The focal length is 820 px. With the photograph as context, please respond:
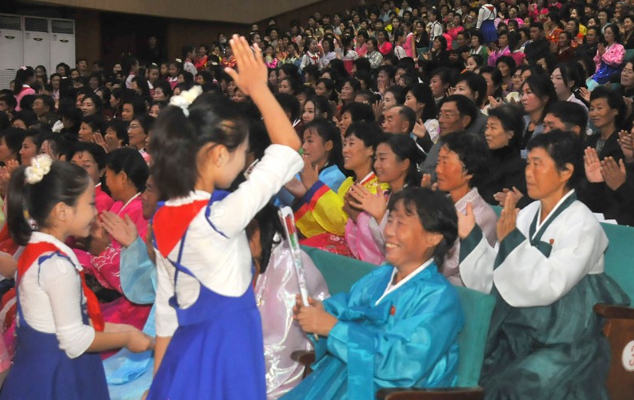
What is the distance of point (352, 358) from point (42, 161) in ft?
3.43

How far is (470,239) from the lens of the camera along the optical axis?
2.86 metres

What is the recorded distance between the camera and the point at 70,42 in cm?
1559

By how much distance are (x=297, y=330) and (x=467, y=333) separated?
67cm

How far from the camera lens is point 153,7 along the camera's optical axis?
1569cm

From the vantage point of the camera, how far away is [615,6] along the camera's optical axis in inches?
429

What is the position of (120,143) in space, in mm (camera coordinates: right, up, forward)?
(-1378, 395, 5703)

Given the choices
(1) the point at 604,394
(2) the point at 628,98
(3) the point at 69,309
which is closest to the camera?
(3) the point at 69,309

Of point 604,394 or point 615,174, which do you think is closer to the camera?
point 604,394

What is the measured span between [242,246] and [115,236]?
3.15 ft

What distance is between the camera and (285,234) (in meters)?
2.46

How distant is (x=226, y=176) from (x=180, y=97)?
0.21 metres

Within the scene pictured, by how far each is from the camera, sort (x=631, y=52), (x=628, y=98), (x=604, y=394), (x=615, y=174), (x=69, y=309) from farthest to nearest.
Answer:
1. (x=631, y=52)
2. (x=628, y=98)
3. (x=615, y=174)
4. (x=604, y=394)
5. (x=69, y=309)

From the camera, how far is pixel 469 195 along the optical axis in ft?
11.0

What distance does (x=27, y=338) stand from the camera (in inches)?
91.4

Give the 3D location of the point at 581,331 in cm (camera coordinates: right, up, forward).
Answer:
(87, -43, 273)

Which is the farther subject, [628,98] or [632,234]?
[628,98]

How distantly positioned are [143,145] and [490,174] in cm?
242

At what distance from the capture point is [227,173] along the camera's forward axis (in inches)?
74.4

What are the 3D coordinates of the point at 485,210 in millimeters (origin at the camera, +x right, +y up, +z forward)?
(680, -40, 3330)

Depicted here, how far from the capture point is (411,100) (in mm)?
6347

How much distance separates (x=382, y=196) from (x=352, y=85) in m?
5.09
